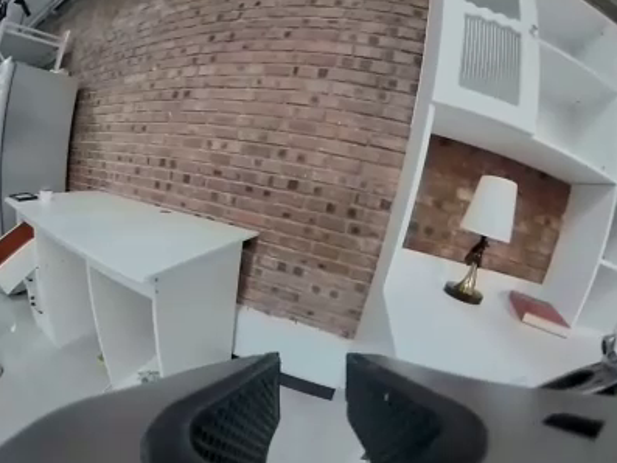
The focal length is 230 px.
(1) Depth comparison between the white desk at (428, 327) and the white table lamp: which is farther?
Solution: The white table lamp, I'd say.
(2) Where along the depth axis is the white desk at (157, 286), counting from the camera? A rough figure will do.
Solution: It's 520 mm away.
